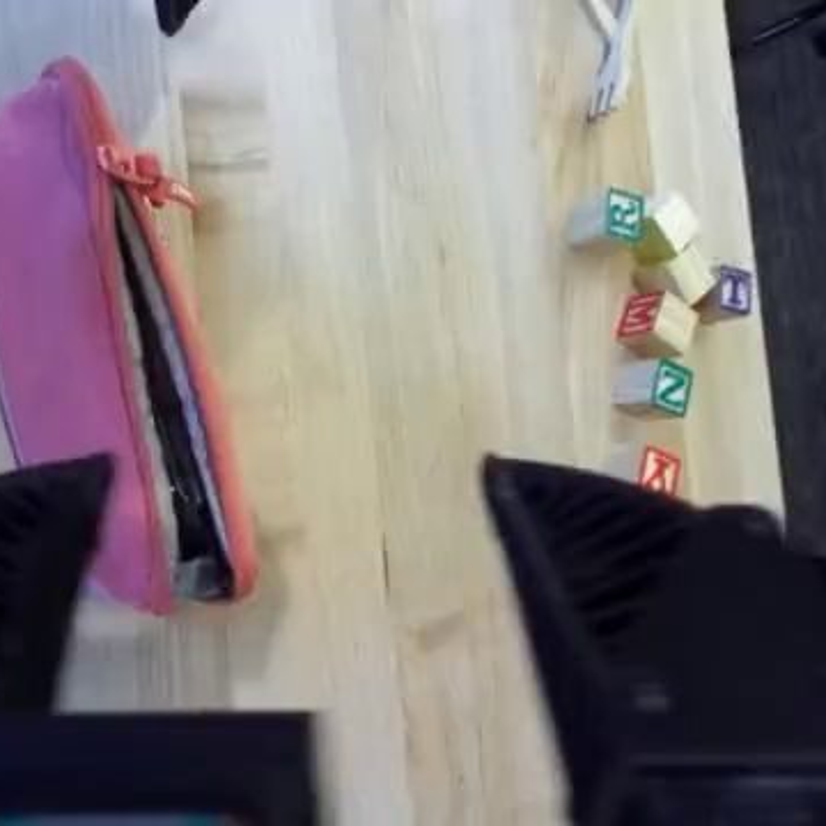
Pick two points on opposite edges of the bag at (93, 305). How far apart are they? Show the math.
Real span: about 22.2 cm
Edges: (49, 66), (150, 612)
Span in pixels = sqrt((150 - 49)^2 + (612 - 66)^2) = 555 px
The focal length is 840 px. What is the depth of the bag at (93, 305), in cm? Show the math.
Distance from the camera = focal length * real span / span in pixels = 840 * 22.2 / 555 = 33.6 cm
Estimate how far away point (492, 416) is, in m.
0.483
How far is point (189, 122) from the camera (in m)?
0.421
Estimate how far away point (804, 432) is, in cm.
200.1
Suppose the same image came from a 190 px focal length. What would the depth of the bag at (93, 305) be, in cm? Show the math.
Distance from the camera = focal length * real span / span in pixels = 190 * 22.2 / 555 = 7.6 cm
